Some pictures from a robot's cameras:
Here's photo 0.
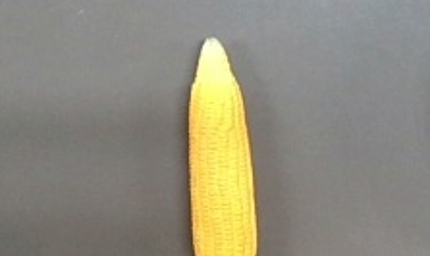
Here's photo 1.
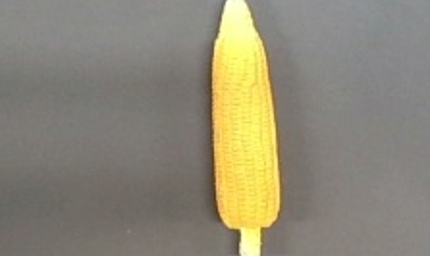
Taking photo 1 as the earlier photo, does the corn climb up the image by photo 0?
no

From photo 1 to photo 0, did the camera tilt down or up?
up

